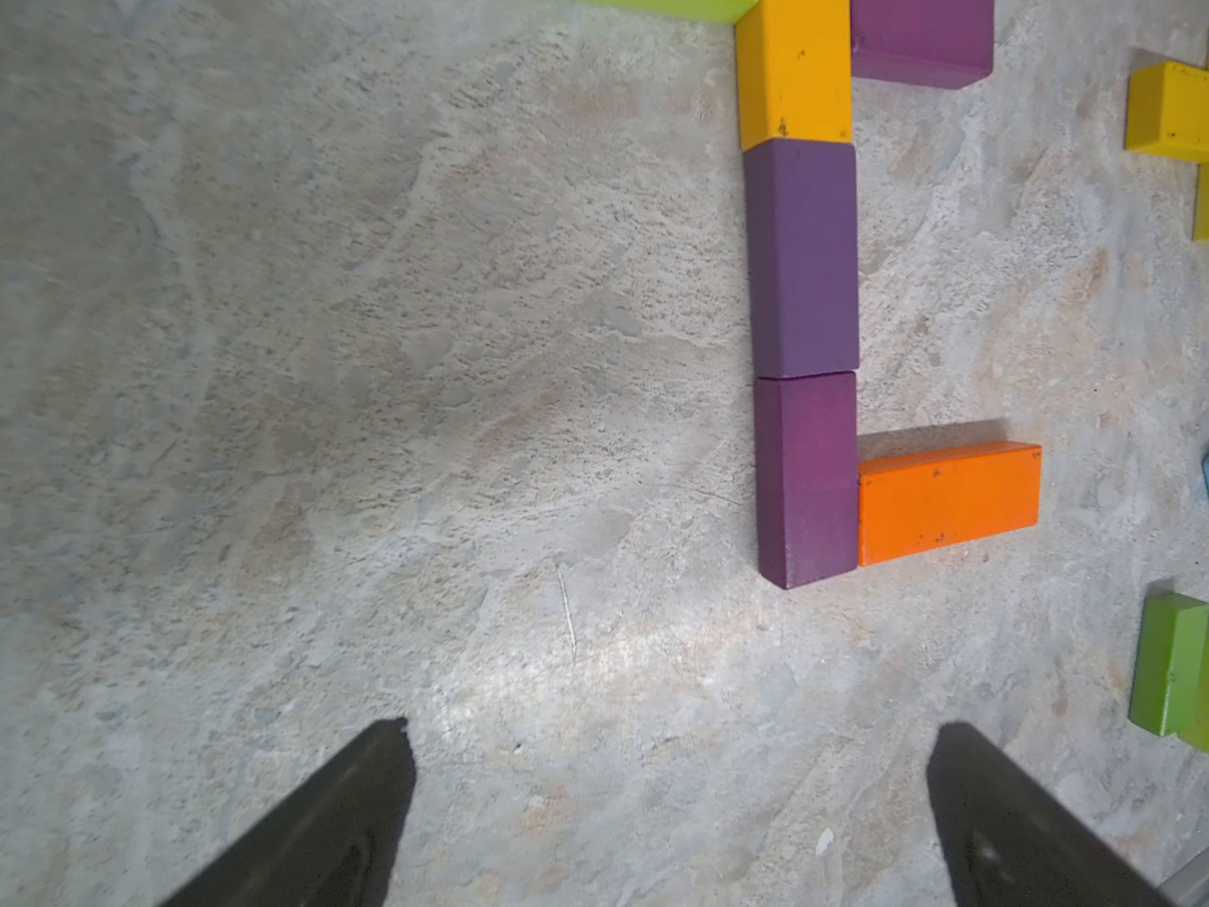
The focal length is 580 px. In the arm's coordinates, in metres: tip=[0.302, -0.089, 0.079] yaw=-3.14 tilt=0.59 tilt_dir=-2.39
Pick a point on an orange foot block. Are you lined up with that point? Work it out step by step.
Orange foot block: pixel (950, 496)
Where the gripper would land: (566, 598)
Error right in the picture ≈ 0.126 m
Error up in the picture ≈ 0.017 m
Picture right, in the arm's axes = (cos(yaw), sin(yaw)) = (cos(-3.14), sin(-3.14)) = (-1.000, -0.002)
Picture up, in the arm's axes = (-sin(yaw), cos(yaw)) = (0.002, -1.000)
Move = error right × picture right + error up × picture up = 0.126 × (-1.000, -0.002) + 0.017 × (0.002, -1.000) = (-0.126, -0.017) m
New position = tip + move = (0.302, -0.089) + (-0.126, -0.017) = (0.176, -0.106) m
Distance to move = √((-0.126)² + (-0.017)²) = 0.127 m
Lined up (within 0.02 m)? 0.127 ≥ 0.02, so no
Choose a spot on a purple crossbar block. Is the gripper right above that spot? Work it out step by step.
Purple crossbar block: pixel (800, 174)
Where the gripper would land: (566, 598)
Error right in the picture ≈ 0.060 m
Error up in the picture ≈ 0.105 m
Picture right, in the arm's axes = (cos(yaw), sin(yaw)) = (cos(-3.14), sin(-3.14)) = (-1.000, -0.002)
Picture up, in the arm's axes = (-sin(yaw), cos(yaw)) = (0.002, -1.000)
Move = error right × picture right + error up × picture up = 0.060 × (-1.000, -0.002) + 0.105 × (0.002, -1.000) = (-0.060, -0.105) m
New position = tip + move = (0.302, -0.089) + (-0.060, -0.105) = (0.242, -0.194) m
Distance to move = √((-0.060)² + (-0.105)²) = 0.121 m
Lined up (within 0.02 m)? 0.121 ≥ 0.02, so no
